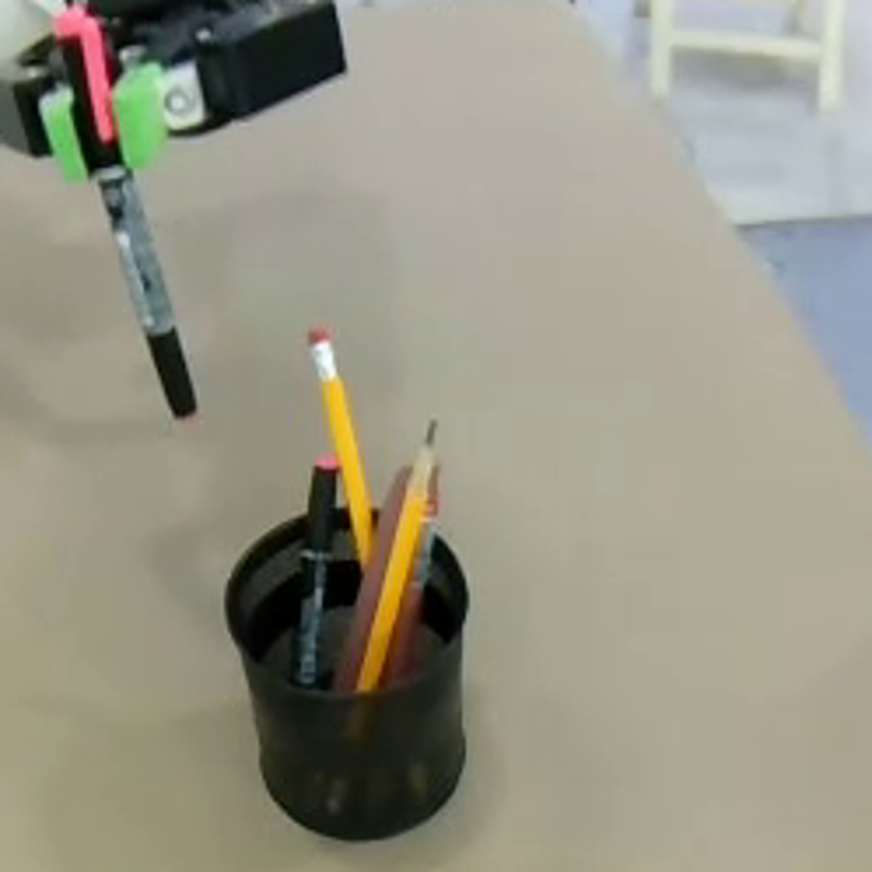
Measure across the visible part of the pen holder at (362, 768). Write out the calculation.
Actual span ≈ 12.1 cm
Opposite edges: (346, 513), (346, 838)
Span in pixels = 838 − 513 = 325 px
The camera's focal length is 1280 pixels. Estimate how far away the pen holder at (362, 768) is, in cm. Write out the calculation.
Depth = focal length × actual span / span in pixels = 1280 × 12.1 / 325 = 47.7 cm
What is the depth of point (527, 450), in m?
0.60
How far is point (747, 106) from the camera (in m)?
2.51
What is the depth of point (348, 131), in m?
0.80
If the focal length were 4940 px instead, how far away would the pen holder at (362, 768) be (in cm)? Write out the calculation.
Depth = focal length × actual span / span in pixels = 4940 × 12.1 / 325 = 183.9 cm
